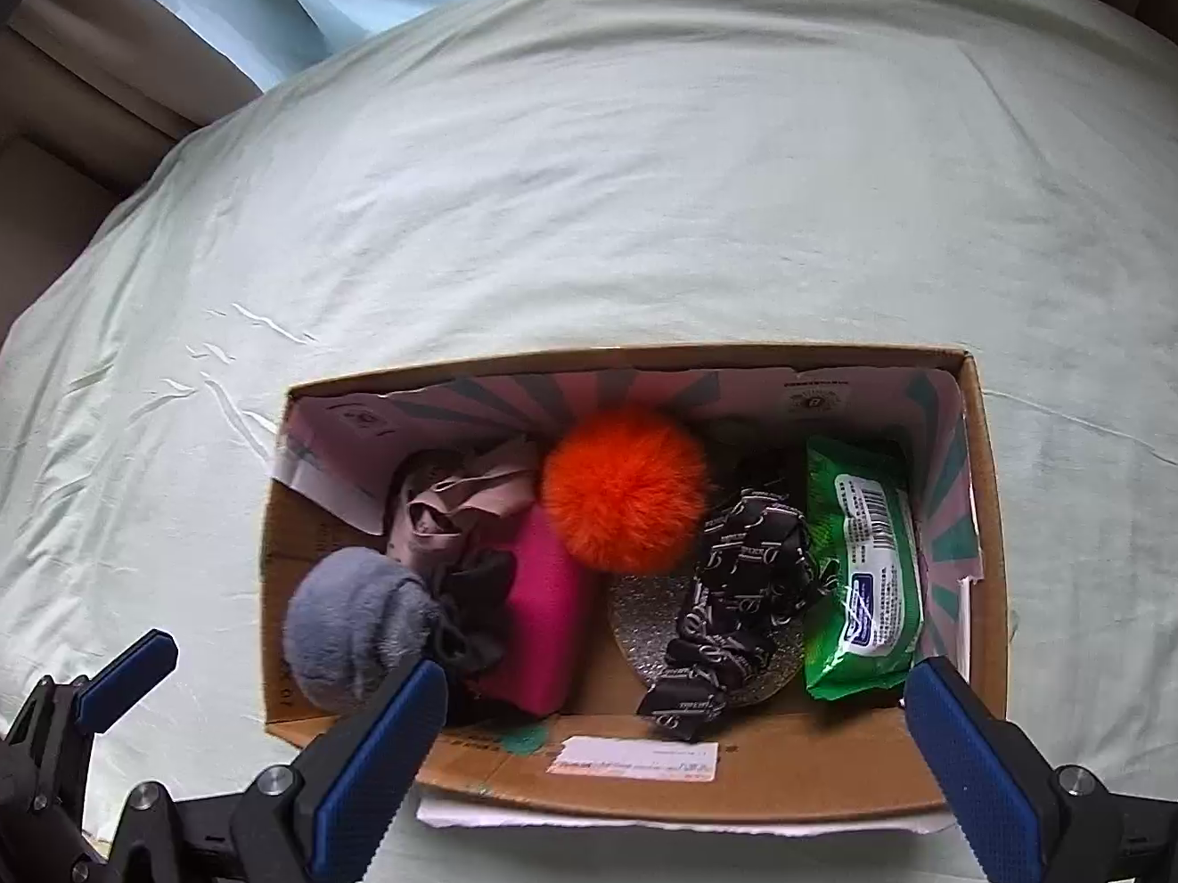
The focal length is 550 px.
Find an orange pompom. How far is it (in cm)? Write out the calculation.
Location: (623, 484)
Opposite edges: (618, 572), (629, 406)
Size in pixels = sqrt((629 - 618)^2 + (572 - 406)^2) = 166 px
Real size ≈ 6.5 cm
Depth = focal length * real size / size in pixels = 550 * 6.5 / 166 = 21.5 cm
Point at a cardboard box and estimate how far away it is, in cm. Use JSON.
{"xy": [791, 757], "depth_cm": 19.0}
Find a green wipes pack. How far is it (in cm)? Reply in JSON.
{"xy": [860, 633], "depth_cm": 19.7}
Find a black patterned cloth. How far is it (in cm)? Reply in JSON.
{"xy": [756, 576], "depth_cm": 20.3}
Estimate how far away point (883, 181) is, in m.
0.278
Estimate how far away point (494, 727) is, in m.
0.228
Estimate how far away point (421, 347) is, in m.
0.312
